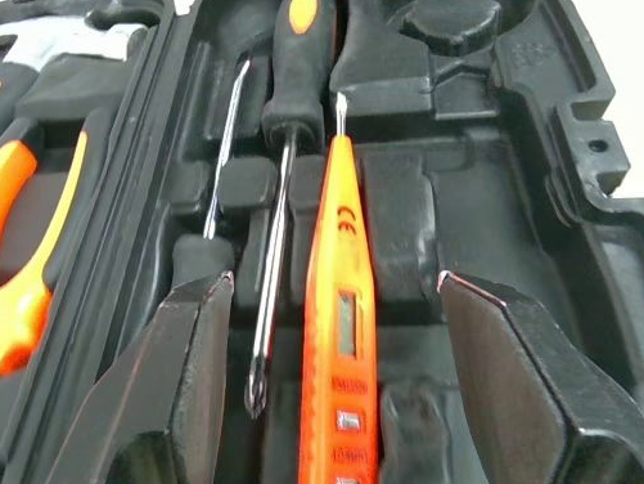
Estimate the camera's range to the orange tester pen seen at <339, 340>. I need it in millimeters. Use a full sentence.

The z-distance from the camera to the orange tester pen seen at <339, 340> is 114 mm.

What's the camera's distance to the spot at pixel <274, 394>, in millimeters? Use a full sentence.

From where the picture was taken, the spot at pixel <274, 394> is about 128 mm away.

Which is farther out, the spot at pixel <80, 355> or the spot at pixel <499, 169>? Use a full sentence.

Ranking the spot at pixel <80, 355> and the spot at pixel <499, 169> by depth, the farther comes out as the spot at pixel <499, 169>.

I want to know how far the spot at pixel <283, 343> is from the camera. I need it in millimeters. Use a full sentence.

The camera sees the spot at pixel <283, 343> at a depth of 136 mm.

